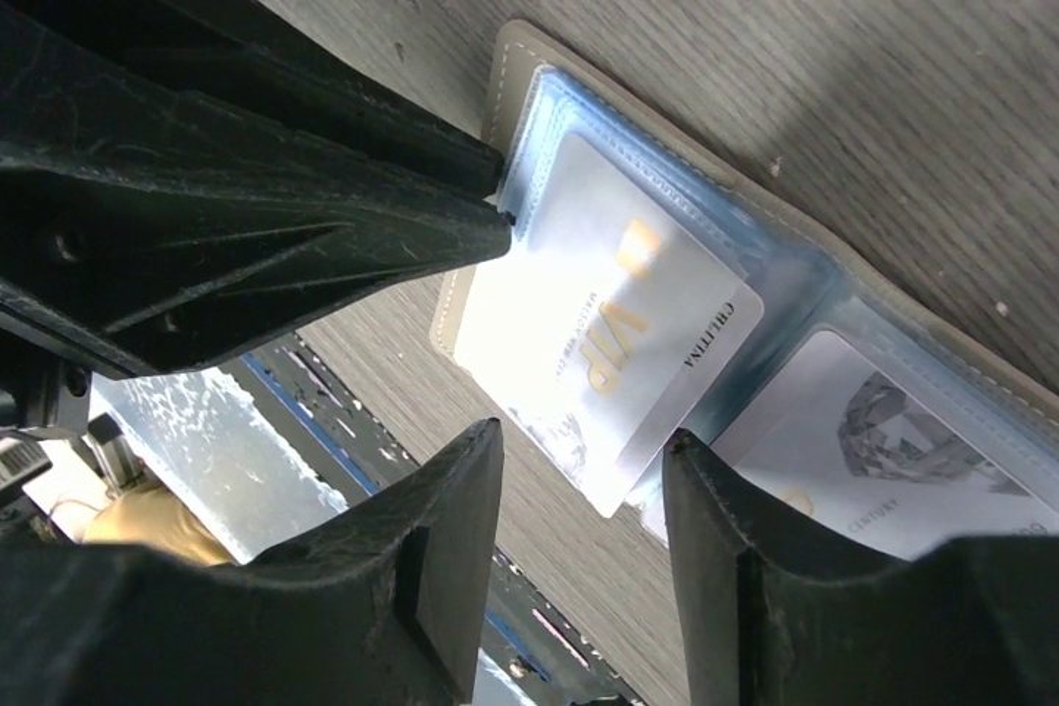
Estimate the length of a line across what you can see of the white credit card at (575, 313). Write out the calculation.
Actual span ≈ 5.7 cm
Edges: (502, 257), (694, 404)
Span in the image = √((694 − 502)² + (404 − 257)²) = 242 px
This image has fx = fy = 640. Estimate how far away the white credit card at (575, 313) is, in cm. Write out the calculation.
Depth = focal length × actual span ÷ span in the image = 640 × 5.7 ÷ 242 = 15.1 cm
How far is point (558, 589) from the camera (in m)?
0.269
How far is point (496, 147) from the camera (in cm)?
14.8
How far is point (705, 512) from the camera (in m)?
0.095
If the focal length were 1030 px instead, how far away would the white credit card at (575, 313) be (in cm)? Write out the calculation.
Depth = focal length × actual span ÷ span in the image = 1030 × 5.7 ÷ 242 = 24.3 cm
